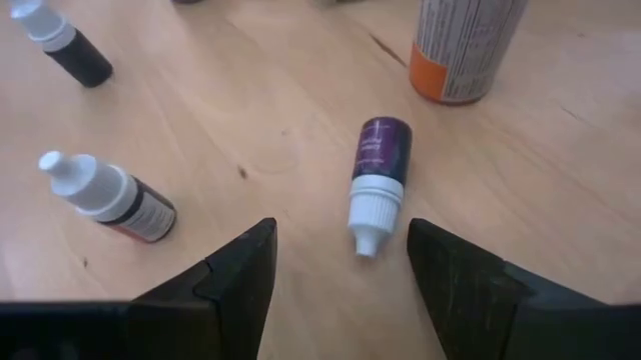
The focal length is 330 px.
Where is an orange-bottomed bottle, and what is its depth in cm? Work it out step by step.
Pixel: (462, 46)
Endpoints: (414, 38), (504, 55)
Size in pixels = √((504 − 414)² + (55 − 38)²) = 92 px
Actual size ≈ 3.2 cm
Distance from the camera = focal length × actual size ÷ size in pixels = 330 × 3.2 ÷ 92 = 11.5 cm
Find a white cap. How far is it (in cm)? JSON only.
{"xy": [107, 195], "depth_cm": 10.1}
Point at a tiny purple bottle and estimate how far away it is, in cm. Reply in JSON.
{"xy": [377, 182], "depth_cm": 10.6}
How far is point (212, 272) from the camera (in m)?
0.067
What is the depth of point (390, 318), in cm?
10.2
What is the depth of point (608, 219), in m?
0.105
